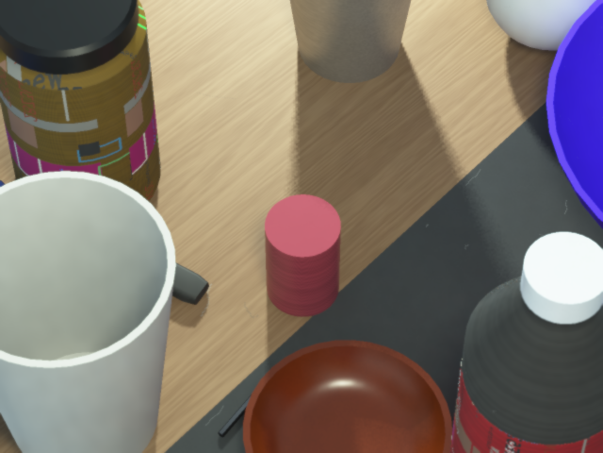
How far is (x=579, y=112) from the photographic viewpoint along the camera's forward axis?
2.955 ft

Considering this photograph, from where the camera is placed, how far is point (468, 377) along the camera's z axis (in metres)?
0.728

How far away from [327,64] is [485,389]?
27.2cm

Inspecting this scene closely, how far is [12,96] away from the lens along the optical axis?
0.832 metres

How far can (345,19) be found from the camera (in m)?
0.908

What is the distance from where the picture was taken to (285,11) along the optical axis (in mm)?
981

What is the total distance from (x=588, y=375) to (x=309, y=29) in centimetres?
28.6

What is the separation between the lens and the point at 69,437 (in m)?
0.790

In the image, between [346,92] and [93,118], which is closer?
[93,118]

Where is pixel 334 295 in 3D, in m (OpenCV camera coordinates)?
(0.015, 0.031, 0.878)

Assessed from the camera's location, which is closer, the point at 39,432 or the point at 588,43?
the point at 39,432

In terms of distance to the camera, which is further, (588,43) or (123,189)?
(588,43)

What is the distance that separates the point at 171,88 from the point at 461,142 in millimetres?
143

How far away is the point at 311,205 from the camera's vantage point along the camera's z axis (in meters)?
0.853

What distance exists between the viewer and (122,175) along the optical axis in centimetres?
87.3

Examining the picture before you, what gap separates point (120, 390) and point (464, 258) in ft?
0.656

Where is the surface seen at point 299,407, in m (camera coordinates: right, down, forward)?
(-0.001, 0.078, 0.845)

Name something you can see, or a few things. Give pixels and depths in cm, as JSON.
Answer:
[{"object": "cylinder", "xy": [302, 255], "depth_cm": 83.8}]
